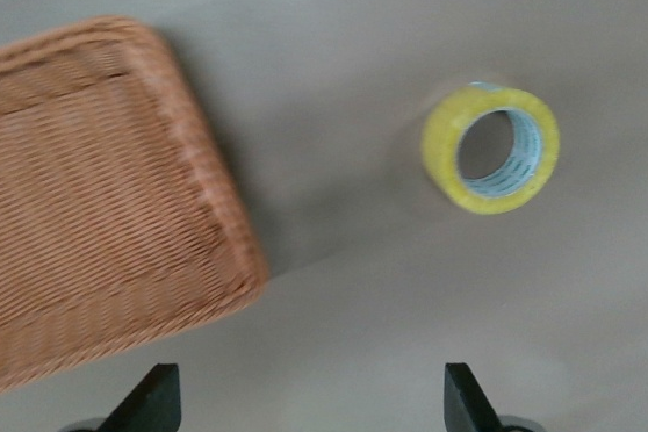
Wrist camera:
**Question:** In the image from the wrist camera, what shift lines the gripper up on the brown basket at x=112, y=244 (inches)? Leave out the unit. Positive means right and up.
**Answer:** -7.6, +0.2

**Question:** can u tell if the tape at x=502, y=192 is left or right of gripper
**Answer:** right

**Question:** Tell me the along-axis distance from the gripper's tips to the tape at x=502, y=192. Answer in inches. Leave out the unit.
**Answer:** 9.9

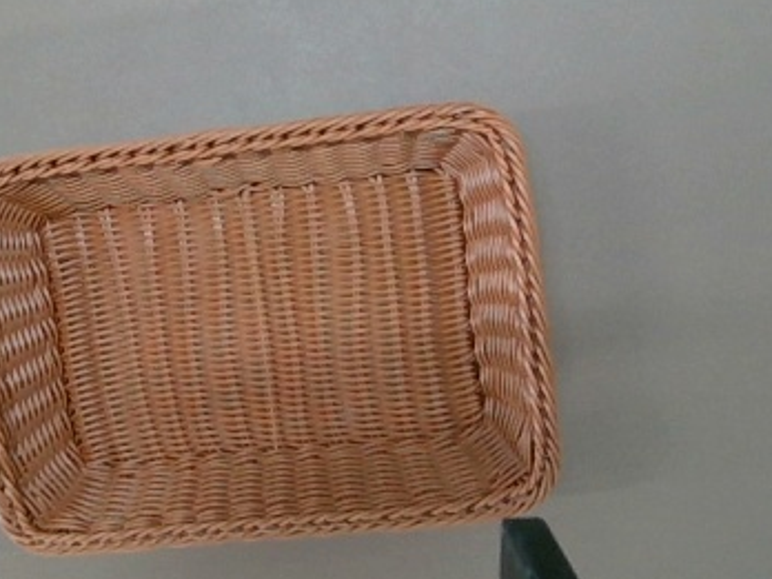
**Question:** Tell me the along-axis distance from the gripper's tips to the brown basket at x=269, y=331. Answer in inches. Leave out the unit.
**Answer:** 15.2

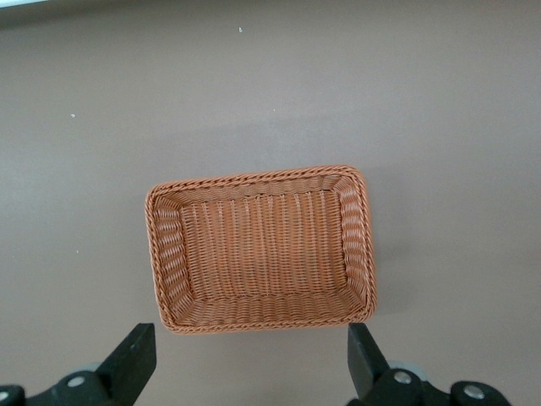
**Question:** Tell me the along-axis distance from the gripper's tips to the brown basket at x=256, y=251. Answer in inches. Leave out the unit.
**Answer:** 15.2

